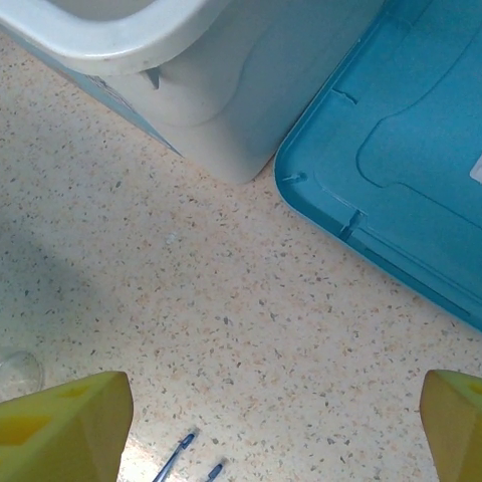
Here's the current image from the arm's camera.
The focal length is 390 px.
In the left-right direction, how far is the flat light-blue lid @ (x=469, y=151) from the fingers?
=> right 12.9 cm
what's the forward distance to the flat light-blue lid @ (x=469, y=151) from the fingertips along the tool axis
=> 19.1 cm
